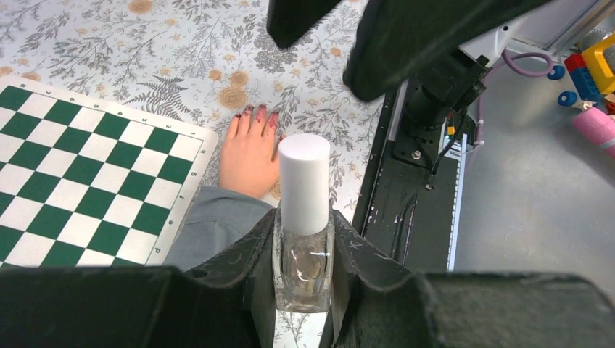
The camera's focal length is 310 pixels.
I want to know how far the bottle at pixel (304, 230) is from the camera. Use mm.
~102mm

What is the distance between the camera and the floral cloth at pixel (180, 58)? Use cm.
~51.8cm

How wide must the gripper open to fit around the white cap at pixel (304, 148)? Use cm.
~1.5cm

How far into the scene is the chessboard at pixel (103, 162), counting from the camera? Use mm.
~421mm

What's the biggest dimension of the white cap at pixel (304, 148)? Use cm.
~3.3cm

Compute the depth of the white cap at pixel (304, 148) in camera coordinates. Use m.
~0.091m

